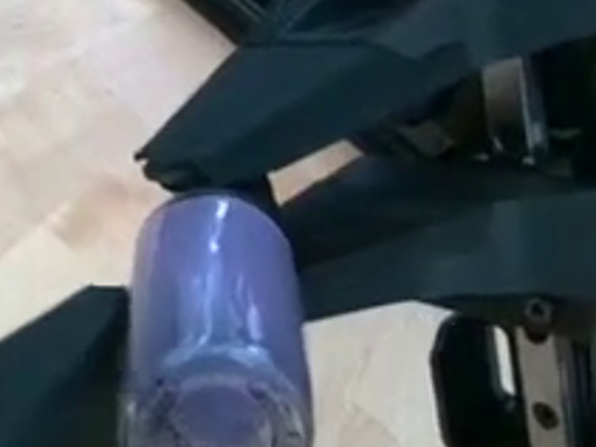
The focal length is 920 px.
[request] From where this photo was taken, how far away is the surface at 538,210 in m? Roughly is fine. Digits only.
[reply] 0.14
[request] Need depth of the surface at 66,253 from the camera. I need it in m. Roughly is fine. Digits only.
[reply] 0.33
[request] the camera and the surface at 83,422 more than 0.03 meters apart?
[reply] Yes.
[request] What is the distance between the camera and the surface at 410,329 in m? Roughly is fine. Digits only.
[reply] 0.44
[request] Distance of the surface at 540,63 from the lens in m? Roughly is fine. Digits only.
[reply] 0.16
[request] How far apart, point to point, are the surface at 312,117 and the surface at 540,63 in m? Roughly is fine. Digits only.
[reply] 0.06
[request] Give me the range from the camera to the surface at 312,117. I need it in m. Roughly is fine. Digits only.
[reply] 0.12
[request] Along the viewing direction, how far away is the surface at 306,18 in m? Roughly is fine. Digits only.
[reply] 0.14
